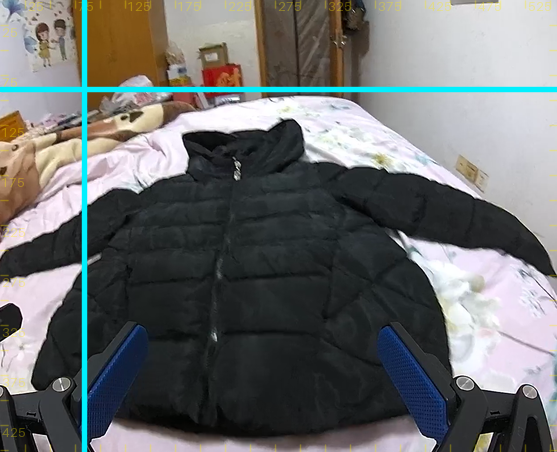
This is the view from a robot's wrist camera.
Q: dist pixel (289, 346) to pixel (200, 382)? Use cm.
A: They're about 9.0 cm apart.
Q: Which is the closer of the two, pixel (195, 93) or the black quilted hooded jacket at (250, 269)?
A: Looks like the black quilted hooded jacket at (250, 269).
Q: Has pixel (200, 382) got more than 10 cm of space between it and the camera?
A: Yes
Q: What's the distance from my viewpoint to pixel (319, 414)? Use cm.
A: Around 18.6 cm.
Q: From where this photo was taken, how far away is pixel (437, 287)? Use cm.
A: Roughly 30.6 cm.
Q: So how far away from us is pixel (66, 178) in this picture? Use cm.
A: It's roughly 70.9 cm from the lens.
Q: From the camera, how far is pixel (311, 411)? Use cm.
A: I'd estimate 18.8 cm.
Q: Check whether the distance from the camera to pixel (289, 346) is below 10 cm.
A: No
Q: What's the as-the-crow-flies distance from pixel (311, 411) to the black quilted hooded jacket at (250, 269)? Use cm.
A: ~18.5 cm
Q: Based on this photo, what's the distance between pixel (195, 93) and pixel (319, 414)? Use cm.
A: Roughly 288.8 cm in a straight line.
